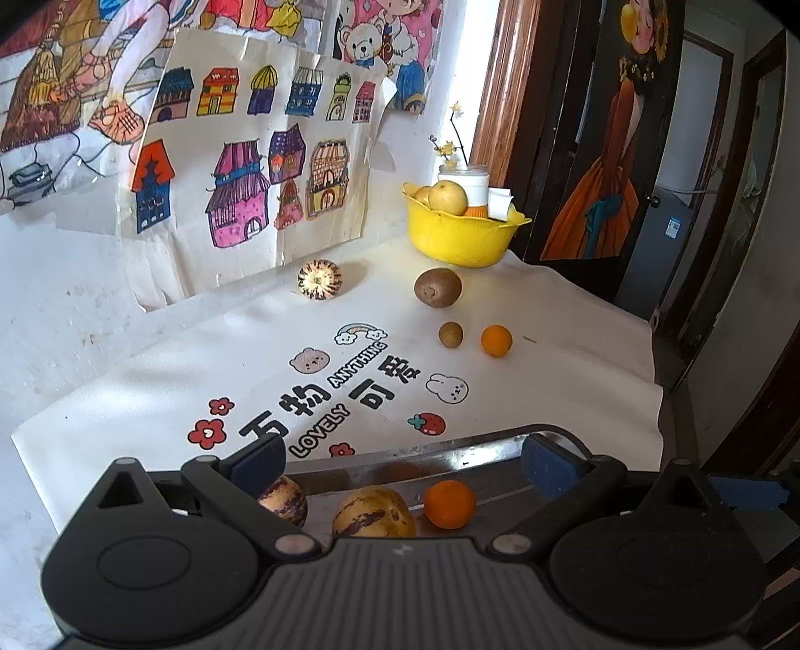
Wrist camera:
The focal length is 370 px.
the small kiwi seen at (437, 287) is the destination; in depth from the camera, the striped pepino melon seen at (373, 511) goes farther
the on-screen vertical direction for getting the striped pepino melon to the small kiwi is up
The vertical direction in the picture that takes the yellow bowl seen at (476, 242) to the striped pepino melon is down.
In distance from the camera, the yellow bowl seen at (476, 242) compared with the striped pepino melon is farther.
